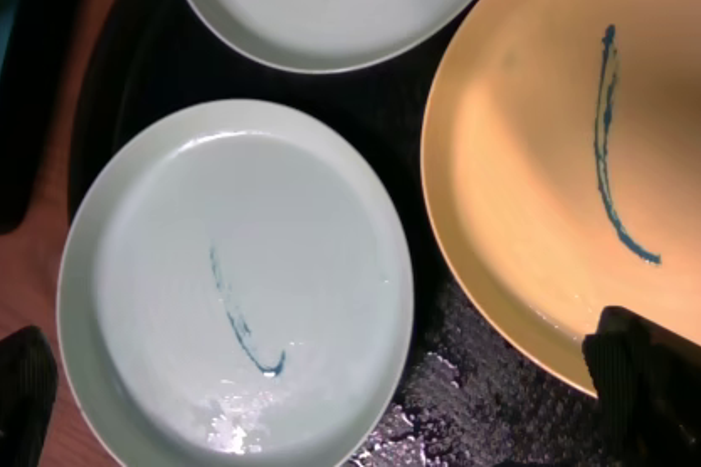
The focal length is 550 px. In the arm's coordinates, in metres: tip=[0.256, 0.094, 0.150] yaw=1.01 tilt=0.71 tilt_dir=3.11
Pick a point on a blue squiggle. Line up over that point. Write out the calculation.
Blue squiggle: pixel (606, 98)
Where the gripper would land: (455, 298)
Gap right in the picture ≈ 0.064 m
Gap up in the picture ≈ 0.079 m
Picture right, in the arm's axes = (cos(yaw), sin(yaw)) = (cos(1.01), sin(1.01)) = (0.532, 0.847)
Picture up, in the arm's axes = (-sin(yaw), cos(yaw)) = (-0.847, 0.532)
Move = gap right × picture right + gap up × picture up = 0.064 × (0.532, 0.847) + 0.079 × (-0.847, 0.532) = (-0.033, 0.096) m
Target = tip + move = (0.256, 0.094) + (-0.033, 0.096) = (0.223, 0.190) m
Length of the move = √((-0.033)² + 0.096²) = 0.102 m
Already lined up (within 0.02 m)? 0.102 ≥ 0.02, so no
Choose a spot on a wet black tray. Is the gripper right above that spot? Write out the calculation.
Wet black tray: pixel (483, 410)
Where the gripper would land: (455, 298)
Gap right in the picture ≈ 0.010 m
Gap up in the picture ≈ -0.046 m
Picture right, in the arm's axes = (cos(yaw), sin(yaw)) = (cos(1.01), sin(1.01)) = (0.532, 0.847)
Picture up, in the arm's axes = (-sin(yaw), cos(yaw)) = (-0.847, 0.532)
Move = gap right × picture right + gap up × picture up = 0.010 × (0.532, 0.847) + (-0.046) × (-0.847, 0.532) = (0.044, -0.016) m
Target = tip + move = (0.256, 0.094) + (0.044, -0.016) = (0.300, 0.078) m
Length of the move = √(0.044² + (-0.016)²) = 0.047 m
Lined up (within 0.02 m)? 0.047 ≥ 0.02, so no
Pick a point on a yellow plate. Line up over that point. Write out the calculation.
Yellow plate: pixel (666, 22)
Where the gripper would land: (455, 298)
Gap right in the picture ≈ 0.086 m
Gap up in the picture ≈ 0.104 m
Picture right, in the arm's axes = (cos(yaw), sin(yaw)) = (cos(1.01), sin(1.01)) = (0.532, 0.847)
Picture up, in the arm's axes = (-sin(yaw), cos(yaw)) = (-0.847, 0.532)
Move = gap right × picture right + gap up × picture up = 0.086 × (0.532, 0.847) + 0.104 × (-0.847, 0.532) = (-0.042, 0.128) m
Target = tip + move = (0.256, 0.094) + (-0.042, 0.128) = (0.214, 0.222) m
Length of the move = √((-0.042)² + 0.128²) = 0.135 m
Already lined up (within 0.02 m)? 0.135 ≥ 0.02, so no
